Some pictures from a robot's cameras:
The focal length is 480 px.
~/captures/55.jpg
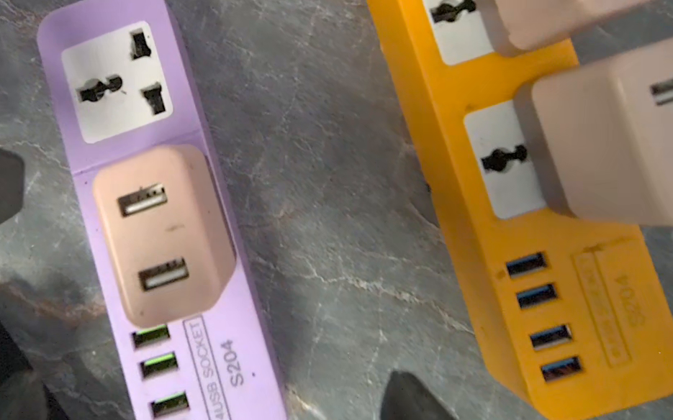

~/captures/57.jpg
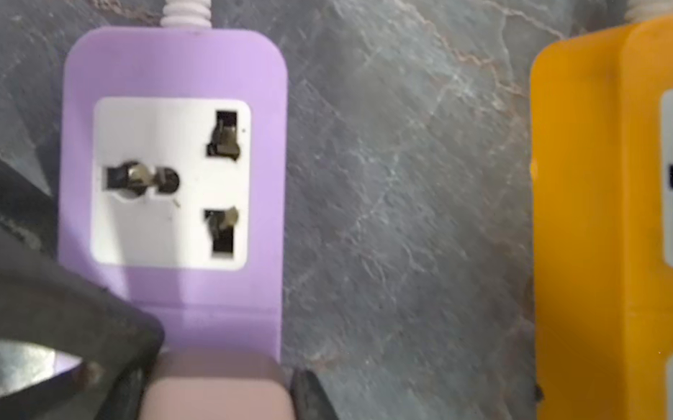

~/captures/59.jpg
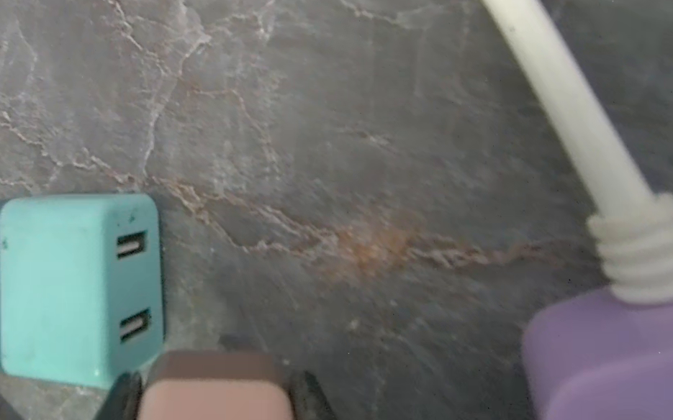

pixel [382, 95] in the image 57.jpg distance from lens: 13.7 centimeters.
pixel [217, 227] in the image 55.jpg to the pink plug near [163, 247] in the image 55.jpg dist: 2.1 centimeters.
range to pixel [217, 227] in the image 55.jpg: 13.6 centimeters.
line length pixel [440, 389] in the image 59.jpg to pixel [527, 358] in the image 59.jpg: 1.9 centimeters.
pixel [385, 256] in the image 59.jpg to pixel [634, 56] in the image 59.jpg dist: 5.5 centimeters.
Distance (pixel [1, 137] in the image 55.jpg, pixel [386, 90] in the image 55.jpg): 16.2 centimeters.
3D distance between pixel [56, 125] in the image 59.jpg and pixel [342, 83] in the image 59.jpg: 9.1 centimeters.
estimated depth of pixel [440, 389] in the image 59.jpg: 11.1 centimeters.
